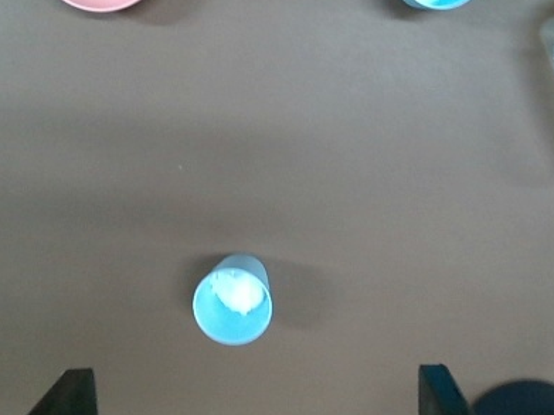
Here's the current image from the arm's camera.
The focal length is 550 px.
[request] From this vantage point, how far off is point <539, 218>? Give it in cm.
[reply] About 58.1 centimetres
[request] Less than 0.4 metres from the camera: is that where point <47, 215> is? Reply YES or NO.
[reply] NO
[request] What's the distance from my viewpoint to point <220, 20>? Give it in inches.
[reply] About 21.8 inches
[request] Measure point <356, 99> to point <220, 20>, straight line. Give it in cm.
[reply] About 16.2 centimetres
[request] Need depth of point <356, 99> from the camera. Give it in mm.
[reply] About 564 millimetres
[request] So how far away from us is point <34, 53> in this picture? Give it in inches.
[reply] About 22.5 inches
